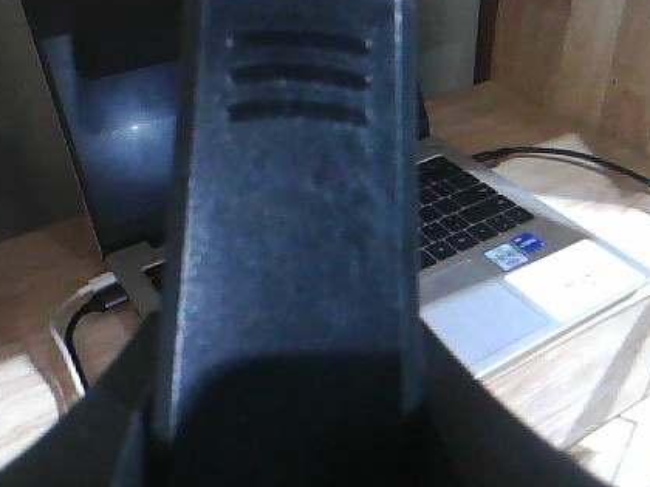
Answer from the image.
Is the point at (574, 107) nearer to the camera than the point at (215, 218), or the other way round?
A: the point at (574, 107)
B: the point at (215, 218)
B
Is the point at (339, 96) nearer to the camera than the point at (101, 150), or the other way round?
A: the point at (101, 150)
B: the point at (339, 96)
B
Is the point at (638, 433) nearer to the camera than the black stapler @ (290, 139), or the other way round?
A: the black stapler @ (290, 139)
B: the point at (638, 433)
A
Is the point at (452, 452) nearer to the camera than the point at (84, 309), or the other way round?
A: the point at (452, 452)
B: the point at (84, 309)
A
